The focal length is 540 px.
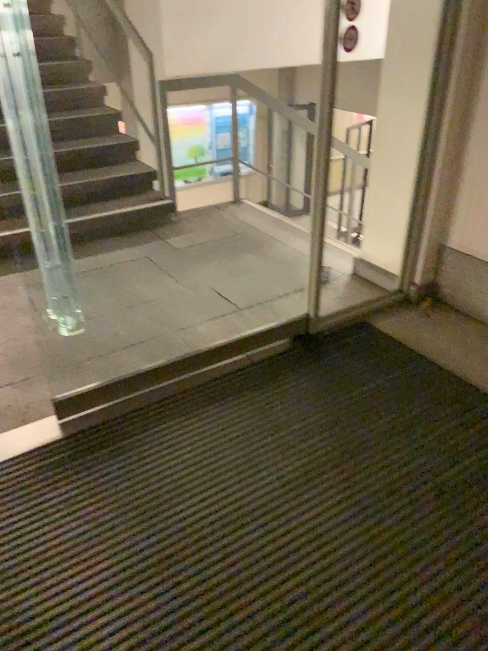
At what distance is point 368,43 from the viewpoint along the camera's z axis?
264 cm

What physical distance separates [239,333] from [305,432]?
2.49 feet

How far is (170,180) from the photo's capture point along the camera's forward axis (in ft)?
13.4

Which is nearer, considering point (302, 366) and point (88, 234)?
point (302, 366)

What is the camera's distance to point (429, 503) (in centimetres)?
178

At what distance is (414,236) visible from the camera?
2881 mm

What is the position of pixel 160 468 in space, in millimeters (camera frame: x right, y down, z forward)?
(-296, 533, 1925)

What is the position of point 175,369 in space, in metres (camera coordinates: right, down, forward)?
(-0.30, 0.22, 2.40)

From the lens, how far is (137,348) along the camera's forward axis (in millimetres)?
2643

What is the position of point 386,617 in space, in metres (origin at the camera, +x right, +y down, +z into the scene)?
(0.38, 0.80, 1.44)

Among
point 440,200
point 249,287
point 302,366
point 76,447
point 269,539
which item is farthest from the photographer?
point 249,287

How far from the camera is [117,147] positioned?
13.7 ft

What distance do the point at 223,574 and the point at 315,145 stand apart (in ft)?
5.42

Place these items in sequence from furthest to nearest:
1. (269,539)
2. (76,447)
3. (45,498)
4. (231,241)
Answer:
(231,241)
(76,447)
(45,498)
(269,539)

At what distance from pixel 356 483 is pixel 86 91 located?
3.82 m

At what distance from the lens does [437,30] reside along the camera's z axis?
2.36 metres

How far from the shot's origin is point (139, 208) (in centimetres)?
402

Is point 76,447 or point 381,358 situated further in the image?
point 381,358

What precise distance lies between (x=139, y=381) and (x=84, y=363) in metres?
0.34

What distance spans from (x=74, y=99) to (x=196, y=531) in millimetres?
3676

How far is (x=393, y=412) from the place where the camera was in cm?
217

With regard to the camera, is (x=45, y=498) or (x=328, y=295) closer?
(x=45, y=498)

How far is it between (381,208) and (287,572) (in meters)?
2.03
